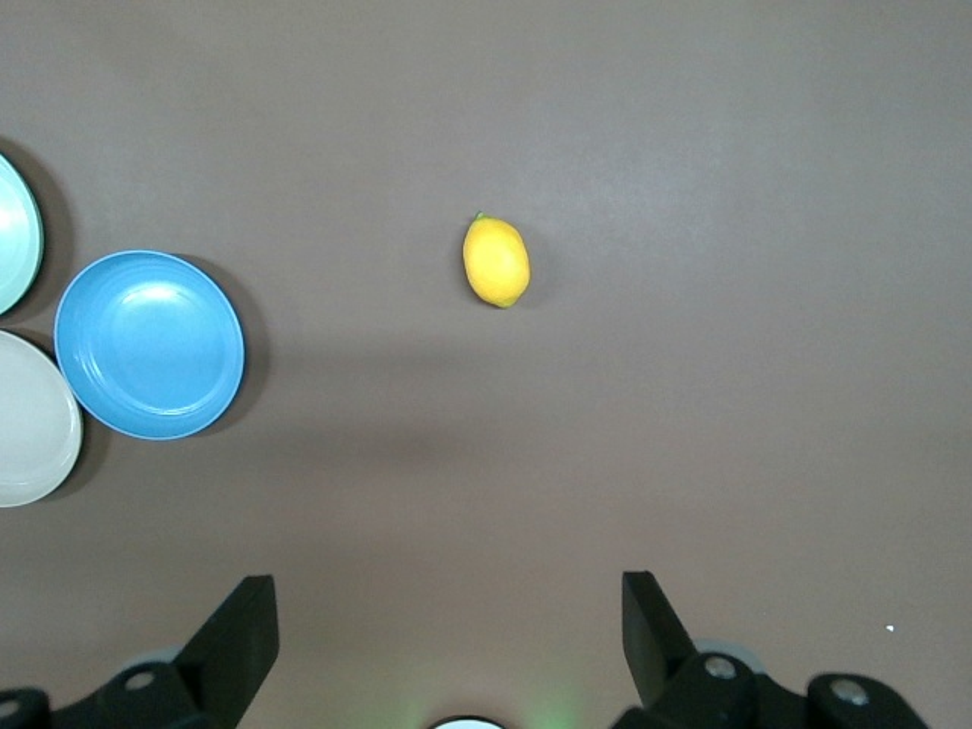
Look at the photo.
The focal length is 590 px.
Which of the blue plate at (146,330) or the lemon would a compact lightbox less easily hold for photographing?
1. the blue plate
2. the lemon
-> 1
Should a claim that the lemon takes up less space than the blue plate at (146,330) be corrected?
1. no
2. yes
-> 1
